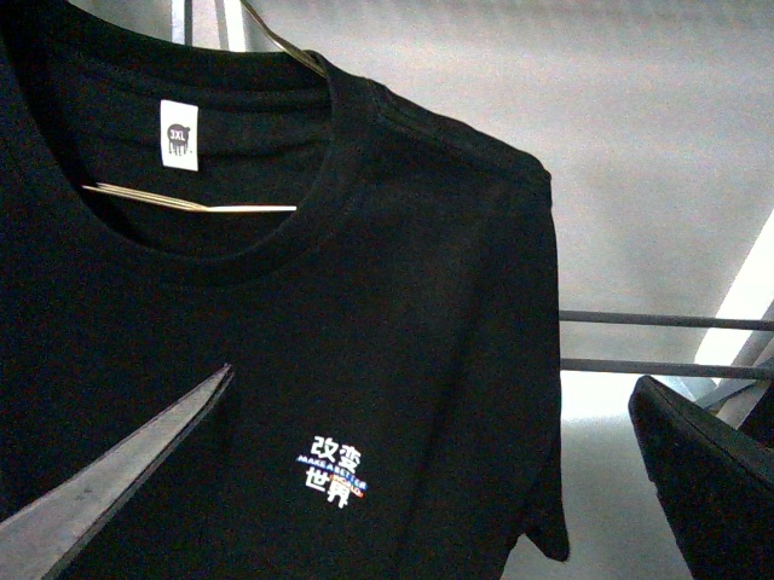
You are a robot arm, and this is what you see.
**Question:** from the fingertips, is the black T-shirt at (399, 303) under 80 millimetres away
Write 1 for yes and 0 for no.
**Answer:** 0

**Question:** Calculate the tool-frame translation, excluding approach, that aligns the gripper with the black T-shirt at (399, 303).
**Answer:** left 3 millimetres; down 69 millimetres

